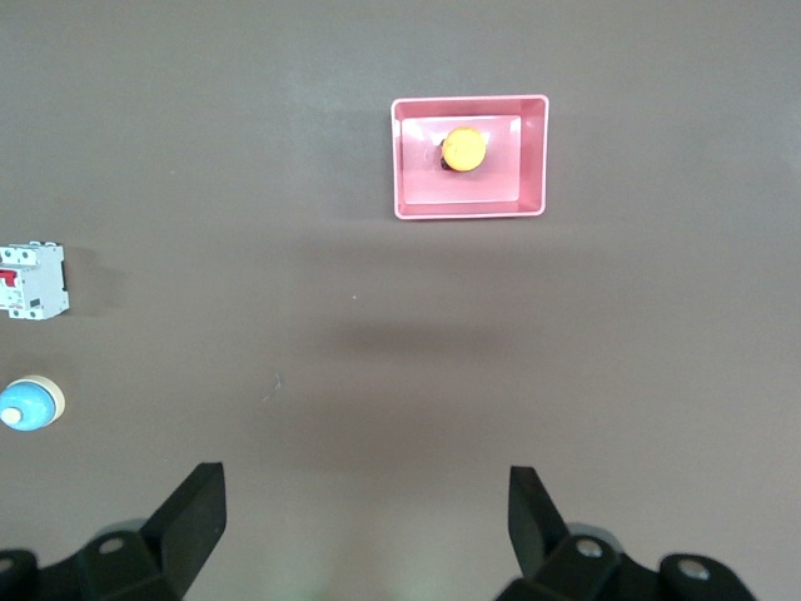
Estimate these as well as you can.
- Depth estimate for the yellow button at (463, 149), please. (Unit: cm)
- about 43.8 centimeters
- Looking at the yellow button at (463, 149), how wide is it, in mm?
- about 40 millimeters
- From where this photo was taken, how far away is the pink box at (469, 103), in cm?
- about 46.3 centimeters
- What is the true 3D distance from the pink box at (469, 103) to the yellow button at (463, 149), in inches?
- about 2.3 inches
